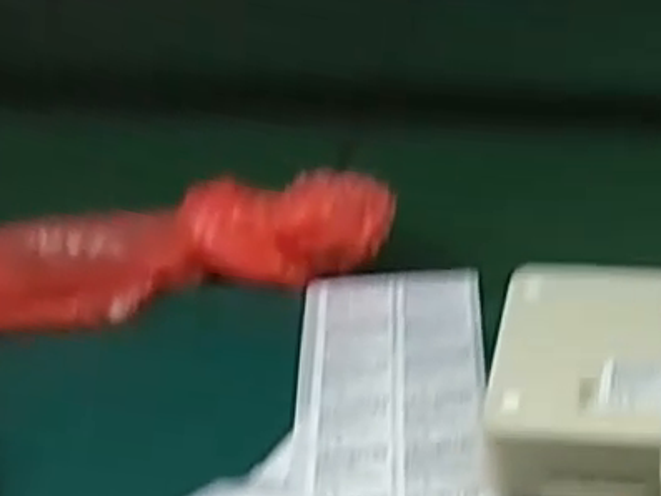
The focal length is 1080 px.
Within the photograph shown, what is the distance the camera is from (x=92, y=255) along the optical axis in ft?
2.033

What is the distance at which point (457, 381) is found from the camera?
0.540m

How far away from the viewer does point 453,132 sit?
34.51 inches

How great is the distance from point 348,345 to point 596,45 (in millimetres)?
443

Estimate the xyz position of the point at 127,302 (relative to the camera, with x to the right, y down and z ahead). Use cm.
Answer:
(-10.7, 3.1, 62.1)

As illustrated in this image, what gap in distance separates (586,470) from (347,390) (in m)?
0.140

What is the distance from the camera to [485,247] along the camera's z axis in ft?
2.861

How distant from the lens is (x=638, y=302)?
1.585 ft

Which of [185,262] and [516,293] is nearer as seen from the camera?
[516,293]

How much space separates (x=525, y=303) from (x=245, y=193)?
19.4 centimetres

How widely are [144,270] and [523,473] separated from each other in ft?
0.849

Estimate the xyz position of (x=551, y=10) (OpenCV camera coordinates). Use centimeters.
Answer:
(17.8, -19.1, 87.5)

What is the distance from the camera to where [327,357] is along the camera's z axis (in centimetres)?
56.6

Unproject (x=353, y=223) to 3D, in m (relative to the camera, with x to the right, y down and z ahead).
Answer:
(0.013, -0.013, 0.591)

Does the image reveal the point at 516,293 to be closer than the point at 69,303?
Yes

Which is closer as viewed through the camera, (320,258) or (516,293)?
(516,293)

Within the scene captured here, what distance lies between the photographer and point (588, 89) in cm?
89.8

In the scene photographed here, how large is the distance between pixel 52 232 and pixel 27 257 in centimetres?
1.8

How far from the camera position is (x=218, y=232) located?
609mm

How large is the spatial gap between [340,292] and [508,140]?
33.2cm

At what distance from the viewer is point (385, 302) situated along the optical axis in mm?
588
